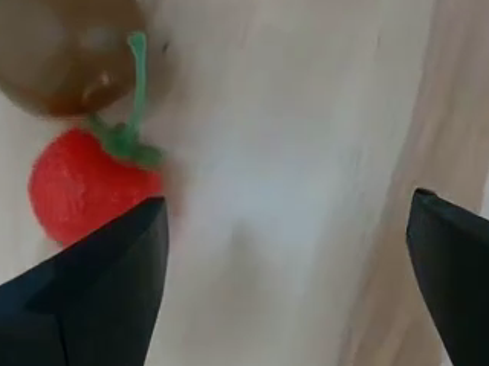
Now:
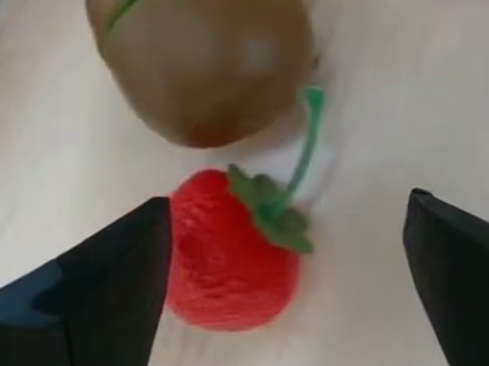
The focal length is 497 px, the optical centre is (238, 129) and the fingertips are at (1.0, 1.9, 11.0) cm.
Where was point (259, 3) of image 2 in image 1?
out of view
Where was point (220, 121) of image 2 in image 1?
[71, 90]
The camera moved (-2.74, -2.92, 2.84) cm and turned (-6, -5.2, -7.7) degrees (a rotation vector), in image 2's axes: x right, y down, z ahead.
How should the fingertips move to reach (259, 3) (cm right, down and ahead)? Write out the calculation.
In image 1: out of view, so can't triangulate
Depth ≈ 10.9 cm
Right of the camera = (x − centre x) × depth ÷ focal length = (259 − 238) × 10.9 ÷ 497 = 0.5 cm
Down from the camera = (y − centre y) × depth ÷ focal length = (3 − 129) × 10.9 ÷ 497 = -2.8 cm
From the fingertips = (right, down, depth) − fingertips = (0.5, -2.8, 10.9) − (1.0, 1.9, 11.0) = (-0.5, -4.7, -0.1) cm
Would closing now pinch that exact spot? no
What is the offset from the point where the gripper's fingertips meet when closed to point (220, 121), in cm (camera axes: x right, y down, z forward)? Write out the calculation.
In image 1: (71, 90)
Lens distortion: small
Corrected for the turn = (71, 90) rotated by (6, 5.2, 7.7) degrees = (128, 20)
Shift in y = 20 − 121 = -101 px
Pixels from centre = 20 − 129 = -109 px
Depth = (focal length × move down − pixels from centre × move ahead) ÷ shift = (497 × (-2.92) − (-109) × 2.84) ÷ (-101) = (-1451.24 − (-309.56)) ÷ (-101) = -1141.68 ÷ (-101) = 11.3 cm
Right of the camera = (x − centre x) × depth ÷ focal length = (220 − 238) × 11.3 ÷ 497 = -0.4 cm
Down from the camera = (y − centre y) × depth ÷ focal length = (121 − 129) × 11.3 ÷ 497 = -0.2 cm
From the fingertips = (right, down, depth) − fingertips = (-0.4, -0.2, 11.3) − (1.0, 1.9, 11.0) = (-1.4, -2.1, 0.3) cm
Would closing now pinch that exact spot? no
